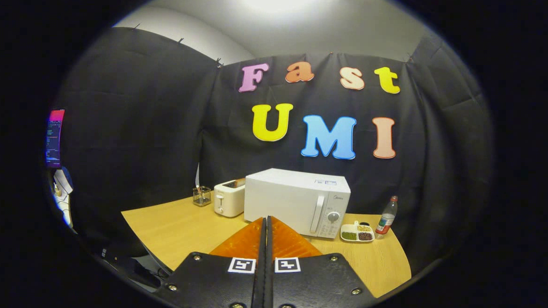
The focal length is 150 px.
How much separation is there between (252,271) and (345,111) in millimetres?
1021

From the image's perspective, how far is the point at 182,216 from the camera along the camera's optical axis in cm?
54.4

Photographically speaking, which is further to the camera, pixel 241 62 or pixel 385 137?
pixel 241 62

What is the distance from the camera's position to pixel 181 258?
0.892 ft

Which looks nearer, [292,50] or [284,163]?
[284,163]

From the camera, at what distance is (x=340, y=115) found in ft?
2.900

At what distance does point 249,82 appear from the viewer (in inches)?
45.43

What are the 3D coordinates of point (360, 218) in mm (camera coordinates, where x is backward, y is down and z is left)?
(-645, 382, -458)

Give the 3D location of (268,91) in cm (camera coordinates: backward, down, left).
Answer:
(-108.6, -54.7, 4.3)

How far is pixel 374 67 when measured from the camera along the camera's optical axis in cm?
80.4

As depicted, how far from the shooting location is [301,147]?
37.75 inches

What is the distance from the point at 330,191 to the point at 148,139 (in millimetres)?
1115

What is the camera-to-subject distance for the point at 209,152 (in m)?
1.179

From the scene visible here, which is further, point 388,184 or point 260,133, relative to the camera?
point 260,133

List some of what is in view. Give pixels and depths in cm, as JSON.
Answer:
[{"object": "microwave", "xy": [296, 200], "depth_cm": 50.6}, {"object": "desk", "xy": [177, 225], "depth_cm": 45.4}]

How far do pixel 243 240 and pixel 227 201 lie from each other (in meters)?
0.565

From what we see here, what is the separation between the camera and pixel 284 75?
1.052 metres

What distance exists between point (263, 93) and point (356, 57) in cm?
86.5
